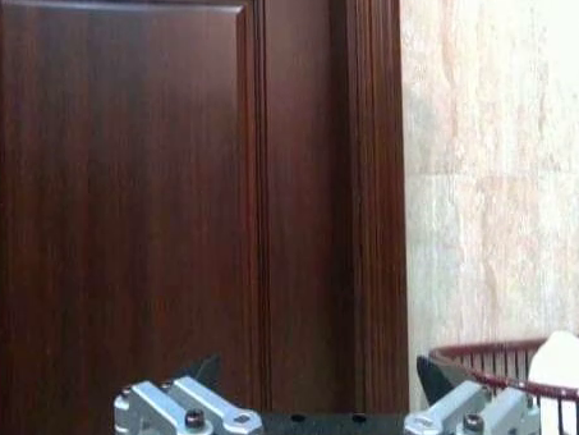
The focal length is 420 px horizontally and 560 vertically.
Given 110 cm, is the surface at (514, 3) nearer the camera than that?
yep

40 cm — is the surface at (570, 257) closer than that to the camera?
nope

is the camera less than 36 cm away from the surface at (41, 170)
nope

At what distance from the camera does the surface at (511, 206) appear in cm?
64.0 cm

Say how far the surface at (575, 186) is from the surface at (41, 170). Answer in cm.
84.1 cm

